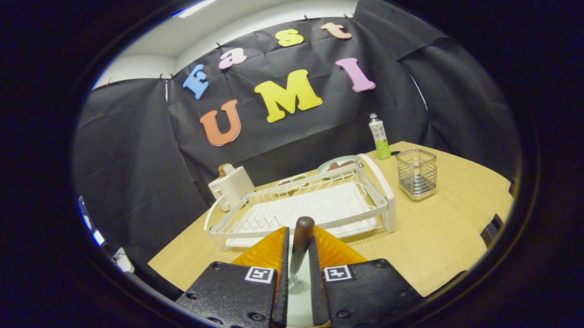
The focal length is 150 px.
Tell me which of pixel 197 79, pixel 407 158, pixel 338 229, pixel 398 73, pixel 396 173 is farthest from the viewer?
pixel 197 79

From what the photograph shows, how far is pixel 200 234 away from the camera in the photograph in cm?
45.4

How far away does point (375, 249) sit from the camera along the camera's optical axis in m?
0.178

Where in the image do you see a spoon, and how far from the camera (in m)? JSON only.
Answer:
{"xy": [302, 229], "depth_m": 0.104}

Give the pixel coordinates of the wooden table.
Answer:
(443, 229)

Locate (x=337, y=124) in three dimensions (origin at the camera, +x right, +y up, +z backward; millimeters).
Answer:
(264, 262, -822)

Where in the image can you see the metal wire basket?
(417,173)

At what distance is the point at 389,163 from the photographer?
48.6 cm

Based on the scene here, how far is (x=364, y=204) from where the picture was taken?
0.310 meters

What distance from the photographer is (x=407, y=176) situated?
27.7 centimetres

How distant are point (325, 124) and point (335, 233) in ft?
2.377

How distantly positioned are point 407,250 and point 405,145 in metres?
0.638

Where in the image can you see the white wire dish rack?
(368, 203)

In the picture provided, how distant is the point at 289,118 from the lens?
0.862 meters

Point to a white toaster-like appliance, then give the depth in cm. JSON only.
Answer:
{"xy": [230, 185], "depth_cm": 58.2}

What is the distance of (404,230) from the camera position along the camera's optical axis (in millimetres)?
183

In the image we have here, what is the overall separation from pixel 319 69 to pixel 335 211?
0.941 m

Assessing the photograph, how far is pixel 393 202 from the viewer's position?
17.7 centimetres

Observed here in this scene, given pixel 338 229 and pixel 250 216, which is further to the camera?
pixel 250 216

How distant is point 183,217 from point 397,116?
1682 millimetres

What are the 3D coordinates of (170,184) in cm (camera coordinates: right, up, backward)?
(-88.7, -16.5, -81.8)

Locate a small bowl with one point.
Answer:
[293,179]

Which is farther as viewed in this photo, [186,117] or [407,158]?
[186,117]
